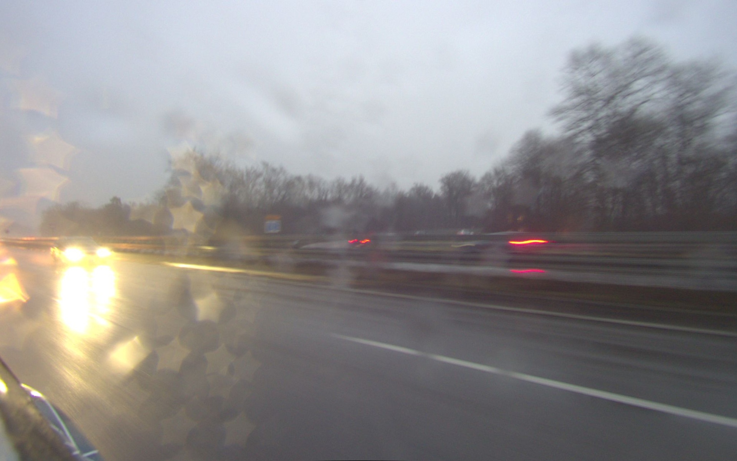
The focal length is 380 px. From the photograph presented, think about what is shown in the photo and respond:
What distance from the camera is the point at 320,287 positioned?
1089 cm

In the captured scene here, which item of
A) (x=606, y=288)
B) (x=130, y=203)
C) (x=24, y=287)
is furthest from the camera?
(x=24, y=287)

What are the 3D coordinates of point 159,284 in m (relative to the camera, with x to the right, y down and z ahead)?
(-6.31, 1.66, 11.86)

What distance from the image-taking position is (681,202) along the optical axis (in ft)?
117

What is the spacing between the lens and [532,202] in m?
9.21

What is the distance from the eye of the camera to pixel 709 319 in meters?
6.31

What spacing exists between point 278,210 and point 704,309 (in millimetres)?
37958

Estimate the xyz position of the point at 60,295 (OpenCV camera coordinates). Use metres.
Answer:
(-7.74, 1.64, 9.81)

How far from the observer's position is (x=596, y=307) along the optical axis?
7383mm

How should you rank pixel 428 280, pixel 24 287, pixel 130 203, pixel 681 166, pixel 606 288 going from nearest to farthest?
pixel 130 203 < pixel 606 288 < pixel 428 280 < pixel 24 287 < pixel 681 166

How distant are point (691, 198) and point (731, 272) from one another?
34183 millimetres

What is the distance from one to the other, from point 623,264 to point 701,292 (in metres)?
1.26

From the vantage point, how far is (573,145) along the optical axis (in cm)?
4052

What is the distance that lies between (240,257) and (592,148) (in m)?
37.2

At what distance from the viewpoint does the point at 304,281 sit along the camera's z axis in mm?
12597

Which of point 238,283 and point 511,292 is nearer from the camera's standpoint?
point 511,292

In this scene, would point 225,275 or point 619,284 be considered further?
point 225,275

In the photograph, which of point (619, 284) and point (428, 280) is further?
point (428, 280)

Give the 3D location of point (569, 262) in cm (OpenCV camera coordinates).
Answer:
(458, 71, 847)

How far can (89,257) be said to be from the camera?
72.2ft

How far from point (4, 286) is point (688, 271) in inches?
708

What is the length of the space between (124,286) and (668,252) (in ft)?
45.6

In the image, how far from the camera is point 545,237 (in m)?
8.94
